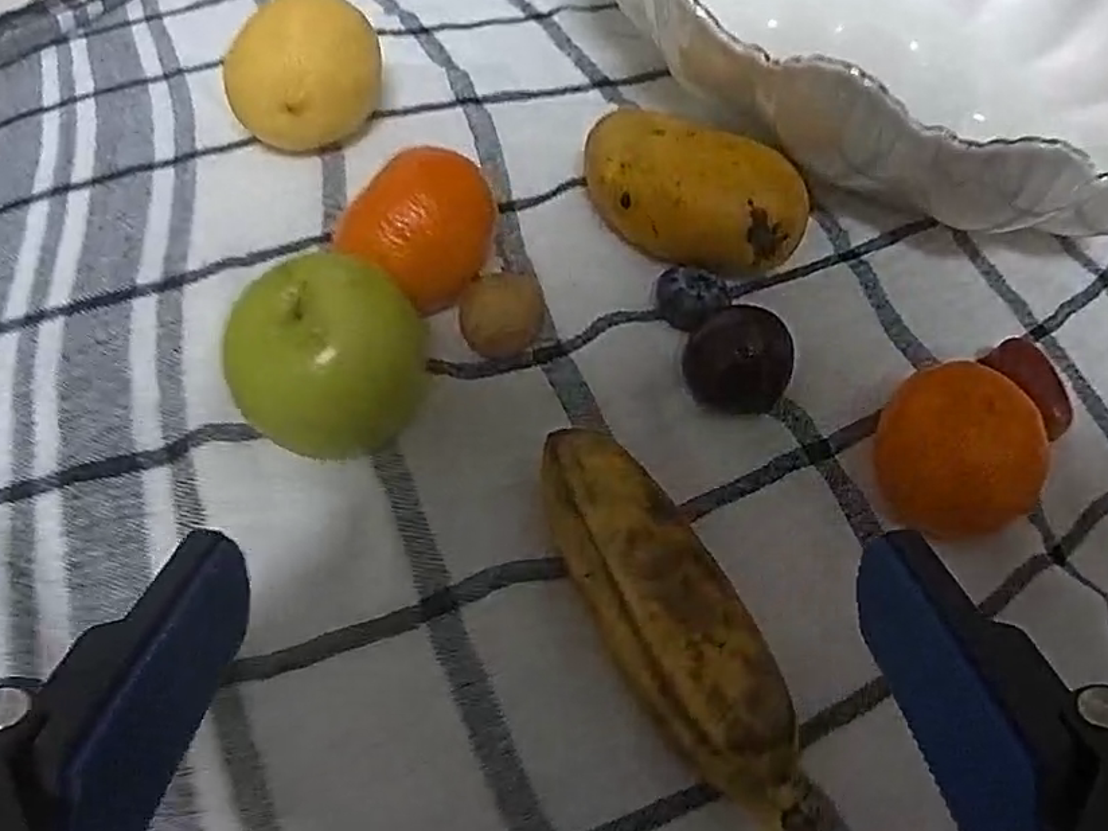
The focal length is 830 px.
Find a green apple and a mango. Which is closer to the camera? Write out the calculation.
Green apple: at (320, 347), depth ≈ 17.5 cm
Mango: at (694, 195), depth ≈ 23.0 cm
Depths: 17.5 < 23.0
Answer: green apple
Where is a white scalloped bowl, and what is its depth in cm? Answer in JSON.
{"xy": [955, 67], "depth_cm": 35.5}
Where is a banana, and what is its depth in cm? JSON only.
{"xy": [671, 620], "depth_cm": 15.4}
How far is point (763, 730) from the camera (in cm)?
13.9
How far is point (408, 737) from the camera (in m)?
0.156
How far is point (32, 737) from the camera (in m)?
0.061
